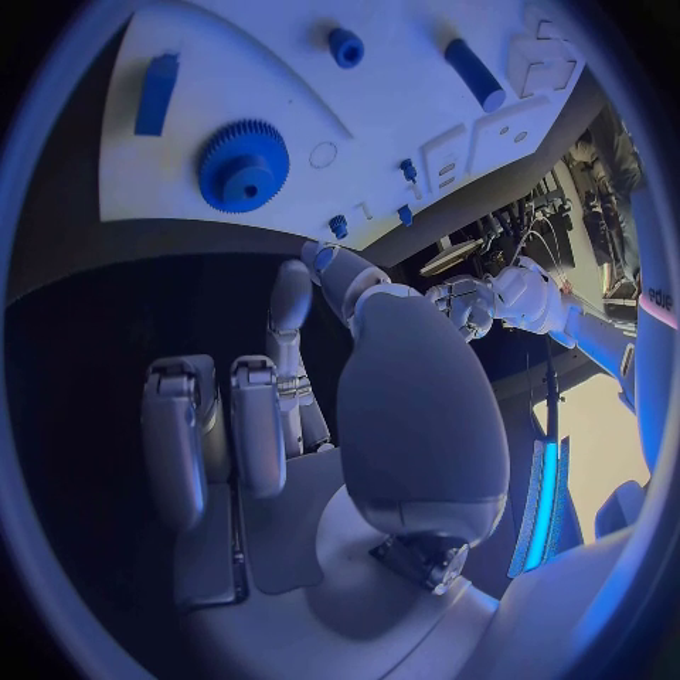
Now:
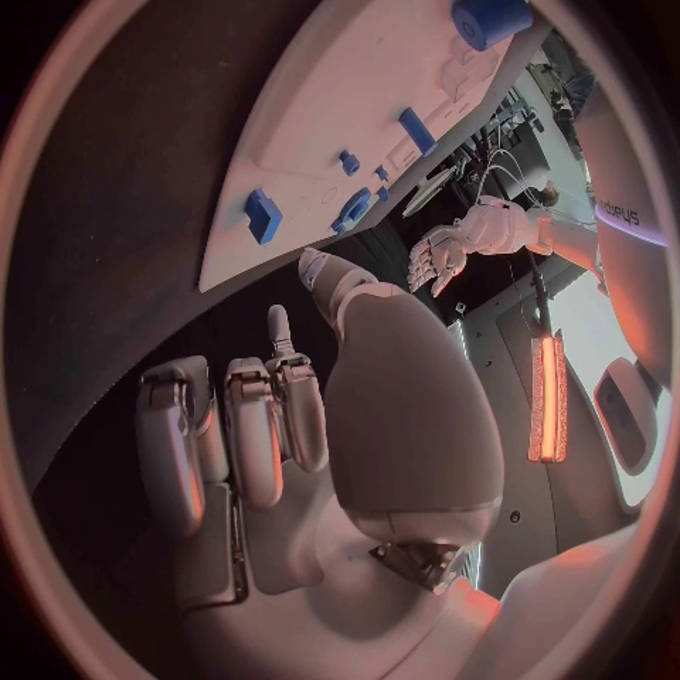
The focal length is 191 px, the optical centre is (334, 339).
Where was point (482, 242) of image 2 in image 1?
[515, 309]
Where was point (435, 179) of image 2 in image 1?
[459, 246]
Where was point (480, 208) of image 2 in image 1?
[518, 270]
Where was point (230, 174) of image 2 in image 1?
moved
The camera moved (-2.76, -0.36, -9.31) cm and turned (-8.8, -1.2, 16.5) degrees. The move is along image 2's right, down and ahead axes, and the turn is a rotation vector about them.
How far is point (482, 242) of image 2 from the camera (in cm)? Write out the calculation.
Match in image 1: (515, 309)
Lens distortion: too large to triangulate
Depth by eye ≈ 30.5 cm
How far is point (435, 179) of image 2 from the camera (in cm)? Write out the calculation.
Match in image 1: (459, 246)
Lens distortion: too large to triangulate
Depth by eye ≈ 121.6 cm
